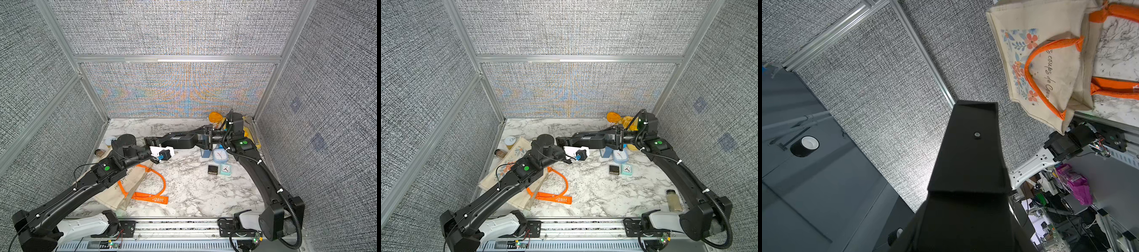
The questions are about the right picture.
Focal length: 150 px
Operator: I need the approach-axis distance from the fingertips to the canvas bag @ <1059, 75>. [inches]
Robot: 13.4 inches.
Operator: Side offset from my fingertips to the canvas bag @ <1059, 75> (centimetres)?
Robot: Right 24.6 centimetres.
